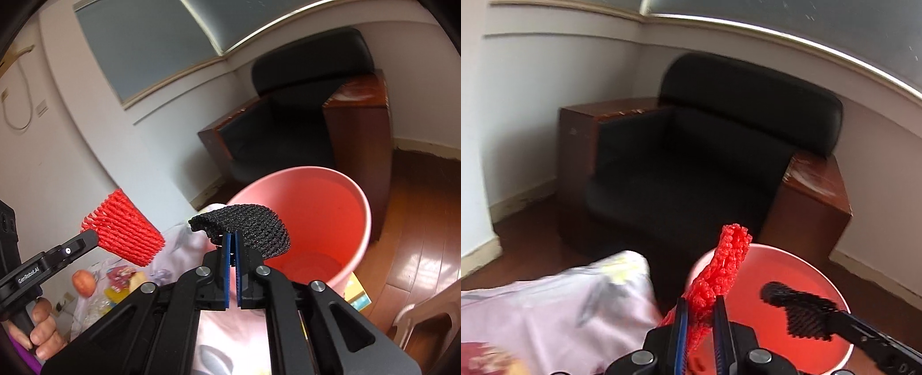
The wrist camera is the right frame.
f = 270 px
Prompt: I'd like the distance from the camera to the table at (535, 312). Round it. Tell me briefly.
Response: The table at (535, 312) sits about 9 inches away.

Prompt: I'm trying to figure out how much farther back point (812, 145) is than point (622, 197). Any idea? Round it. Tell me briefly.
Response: Roughly 9 inches.

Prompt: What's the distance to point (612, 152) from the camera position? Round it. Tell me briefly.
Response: The camera is 35 inches from point (612, 152).

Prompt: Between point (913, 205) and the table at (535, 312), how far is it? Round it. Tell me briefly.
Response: Somewhere around 58 inches.

